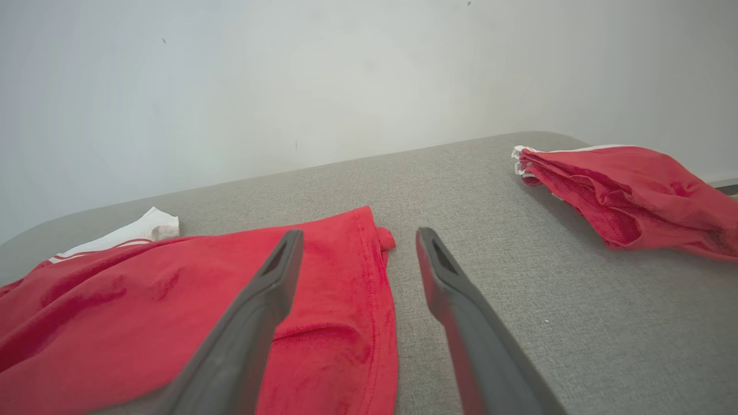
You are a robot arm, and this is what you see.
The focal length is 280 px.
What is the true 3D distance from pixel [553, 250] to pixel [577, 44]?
54.5cm
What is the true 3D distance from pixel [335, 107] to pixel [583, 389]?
58.7cm
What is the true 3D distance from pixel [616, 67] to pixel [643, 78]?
7.4cm
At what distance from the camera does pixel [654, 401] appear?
14.2cm
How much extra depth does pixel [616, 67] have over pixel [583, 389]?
39.5cm
